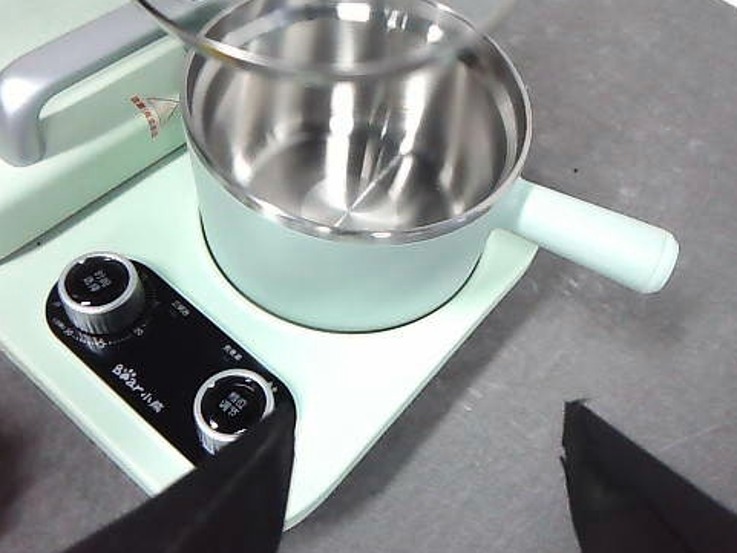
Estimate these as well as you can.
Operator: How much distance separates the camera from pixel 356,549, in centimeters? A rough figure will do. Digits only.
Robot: 34
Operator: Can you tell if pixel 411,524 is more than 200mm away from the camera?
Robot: yes
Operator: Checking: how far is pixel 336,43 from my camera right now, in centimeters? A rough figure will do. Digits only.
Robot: 35
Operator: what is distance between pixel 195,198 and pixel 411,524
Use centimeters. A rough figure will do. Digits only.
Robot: 20
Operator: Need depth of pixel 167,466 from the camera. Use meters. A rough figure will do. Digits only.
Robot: 0.30
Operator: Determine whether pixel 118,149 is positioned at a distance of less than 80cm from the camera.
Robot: yes
